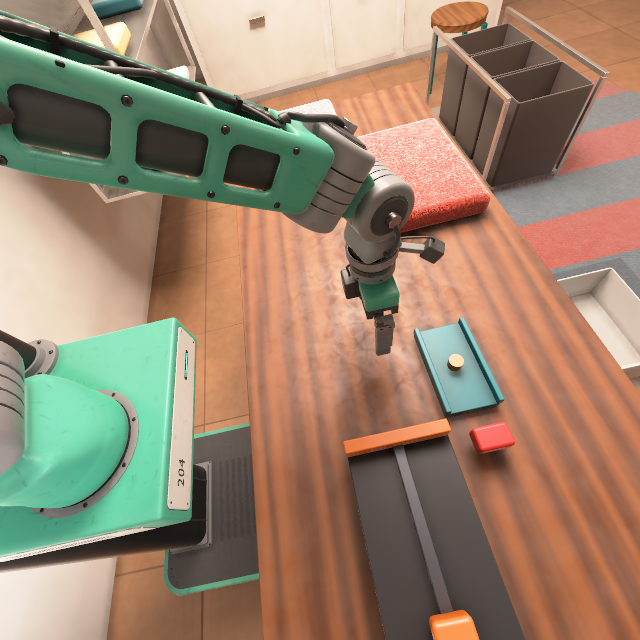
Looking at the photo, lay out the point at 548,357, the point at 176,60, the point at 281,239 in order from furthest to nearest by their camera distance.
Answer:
the point at 176,60, the point at 281,239, the point at 548,357

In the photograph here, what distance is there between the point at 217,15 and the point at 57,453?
3252 millimetres

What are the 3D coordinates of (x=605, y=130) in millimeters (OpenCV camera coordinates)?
(1807, -1200, 2084)

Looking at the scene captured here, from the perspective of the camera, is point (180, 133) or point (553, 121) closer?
point (180, 133)

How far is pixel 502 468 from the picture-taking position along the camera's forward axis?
1.640 feet

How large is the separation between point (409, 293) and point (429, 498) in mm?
387

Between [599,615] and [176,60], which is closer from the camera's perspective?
[599,615]

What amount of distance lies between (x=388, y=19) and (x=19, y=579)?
3.873 m

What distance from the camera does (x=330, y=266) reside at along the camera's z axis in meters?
0.759

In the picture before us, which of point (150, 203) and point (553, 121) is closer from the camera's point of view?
point (553, 121)

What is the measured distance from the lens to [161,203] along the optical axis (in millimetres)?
2432

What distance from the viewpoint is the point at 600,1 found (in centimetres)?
297.8

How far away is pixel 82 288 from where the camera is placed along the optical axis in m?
1.438

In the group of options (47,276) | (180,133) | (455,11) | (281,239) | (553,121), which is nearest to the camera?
(180,133)

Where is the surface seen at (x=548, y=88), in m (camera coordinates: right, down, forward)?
(1.221, -1.237, 1.758)

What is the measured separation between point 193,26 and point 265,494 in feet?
10.812

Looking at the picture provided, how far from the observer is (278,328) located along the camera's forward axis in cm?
69.4

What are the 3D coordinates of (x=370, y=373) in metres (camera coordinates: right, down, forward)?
(0.094, 0.099, 0.611)

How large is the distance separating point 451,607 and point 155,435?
41.3 cm

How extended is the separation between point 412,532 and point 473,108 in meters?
2.240

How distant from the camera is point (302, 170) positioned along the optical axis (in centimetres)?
26.3

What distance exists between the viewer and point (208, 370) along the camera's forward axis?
5.397ft

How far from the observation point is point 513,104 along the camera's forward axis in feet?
5.140
